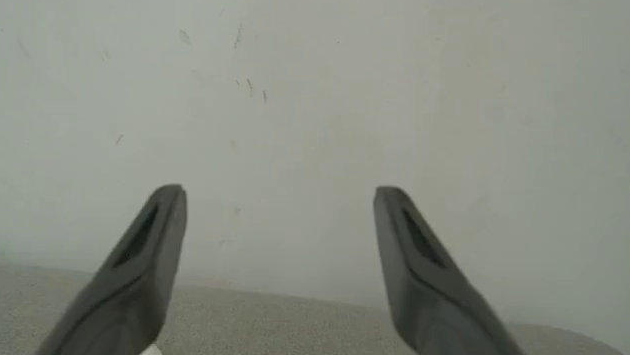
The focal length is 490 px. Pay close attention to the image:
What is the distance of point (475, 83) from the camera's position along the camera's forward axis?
0.537 meters

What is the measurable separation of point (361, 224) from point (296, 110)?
6.27 inches

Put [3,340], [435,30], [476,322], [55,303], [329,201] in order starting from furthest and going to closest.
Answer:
1. [329,201]
2. [435,30]
3. [55,303]
4. [3,340]
5. [476,322]

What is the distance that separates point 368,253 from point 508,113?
0.750 ft

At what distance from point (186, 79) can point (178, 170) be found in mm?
114

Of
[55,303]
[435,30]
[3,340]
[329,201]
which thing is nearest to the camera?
[3,340]

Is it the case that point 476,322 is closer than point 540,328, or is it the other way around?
point 476,322

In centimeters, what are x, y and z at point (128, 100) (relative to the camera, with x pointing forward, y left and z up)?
(57.0, 22.2, 9.1)

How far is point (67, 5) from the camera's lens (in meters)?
0.532

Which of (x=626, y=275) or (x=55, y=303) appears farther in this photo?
(x=626, y=275)

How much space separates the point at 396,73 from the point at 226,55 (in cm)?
18.9

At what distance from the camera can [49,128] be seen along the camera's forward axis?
0.590m

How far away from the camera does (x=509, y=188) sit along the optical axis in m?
0.579

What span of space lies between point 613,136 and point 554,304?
0.216m

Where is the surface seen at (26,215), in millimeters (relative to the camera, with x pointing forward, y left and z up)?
(638, 384, -51)

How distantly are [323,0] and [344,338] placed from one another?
1.105ft

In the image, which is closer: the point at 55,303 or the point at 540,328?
the point at 55,303

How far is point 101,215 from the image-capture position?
0.630m

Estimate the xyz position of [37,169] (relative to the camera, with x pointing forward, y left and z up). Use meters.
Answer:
(0.612, 0.356, 0.010)

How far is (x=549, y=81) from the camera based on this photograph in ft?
1.744

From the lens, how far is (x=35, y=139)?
0.597 m

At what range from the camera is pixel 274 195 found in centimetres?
60.2

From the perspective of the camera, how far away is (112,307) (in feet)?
0.263
